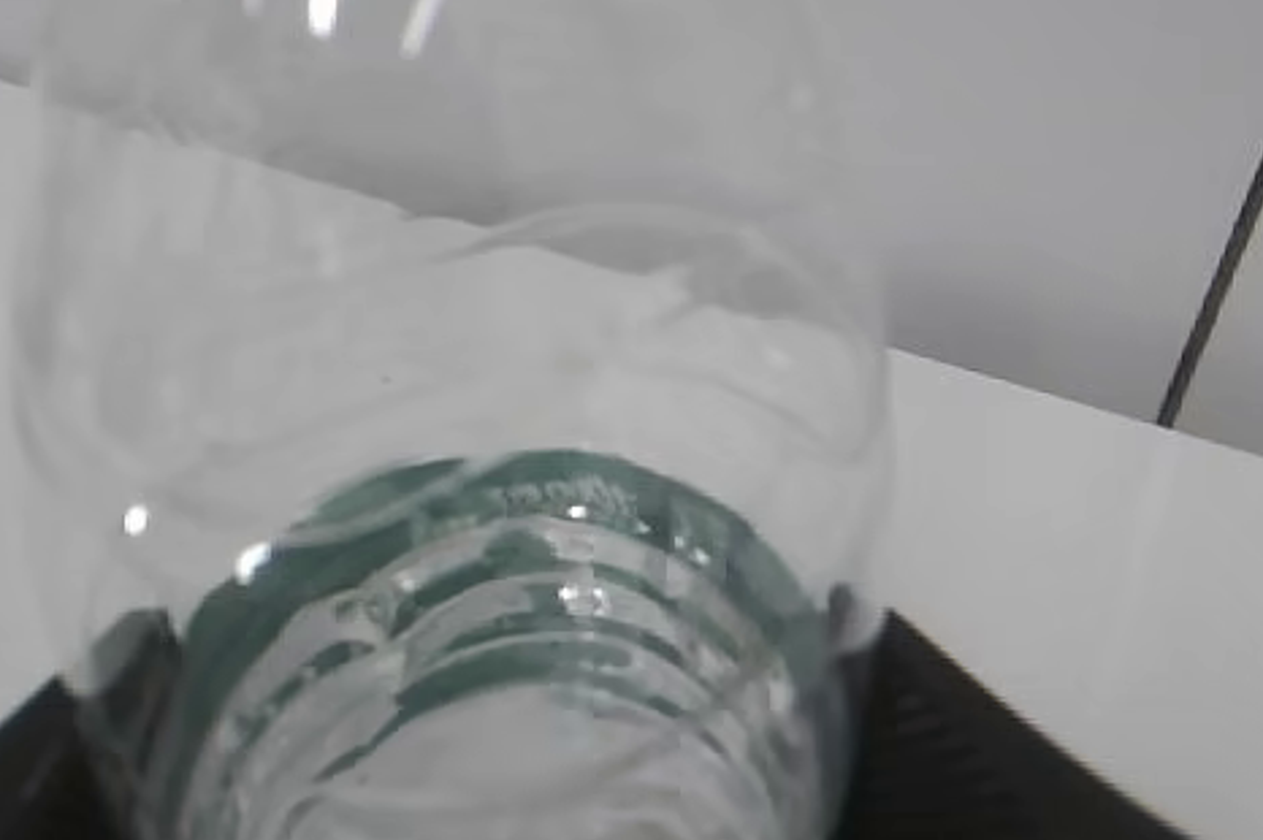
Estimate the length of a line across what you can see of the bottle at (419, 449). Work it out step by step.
Physical span ~ 19.8 cm
Opposite edges: (25, 449), (884, 449)
Span in the image = 884 - 25 = 859 px
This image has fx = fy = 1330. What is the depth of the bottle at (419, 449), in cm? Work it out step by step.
Depth = focal length * physical span / span in the image = 1330 * 19.8 / 859 = 30.7 cm
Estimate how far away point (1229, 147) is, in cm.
27.8
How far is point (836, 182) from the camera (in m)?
0.327
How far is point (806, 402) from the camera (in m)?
0.311
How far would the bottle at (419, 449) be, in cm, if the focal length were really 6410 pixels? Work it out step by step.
Depth = focal length * physical span / span in the image = 6410 * 19.8 / 859 = 147.8 cm
